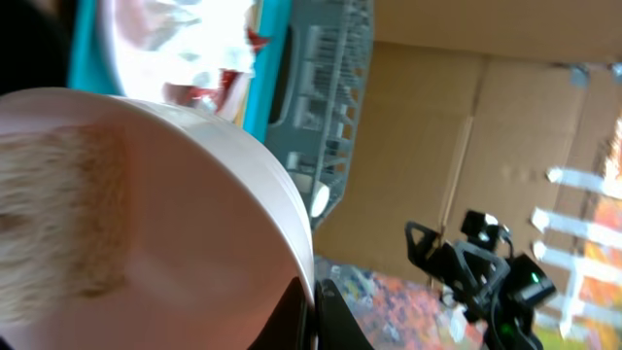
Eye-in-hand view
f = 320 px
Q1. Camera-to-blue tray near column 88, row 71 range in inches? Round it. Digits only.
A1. 7

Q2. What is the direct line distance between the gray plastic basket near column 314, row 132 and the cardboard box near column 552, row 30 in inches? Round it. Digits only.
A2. 28

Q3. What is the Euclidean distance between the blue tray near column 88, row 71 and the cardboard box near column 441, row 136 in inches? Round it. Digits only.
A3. 38

